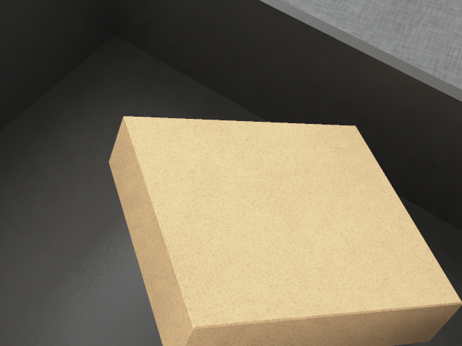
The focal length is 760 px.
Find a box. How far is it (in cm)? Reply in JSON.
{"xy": [273, 236], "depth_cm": 39.0}
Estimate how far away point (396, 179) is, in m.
0.555
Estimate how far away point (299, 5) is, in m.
0.691
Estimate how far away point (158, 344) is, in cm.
49.3
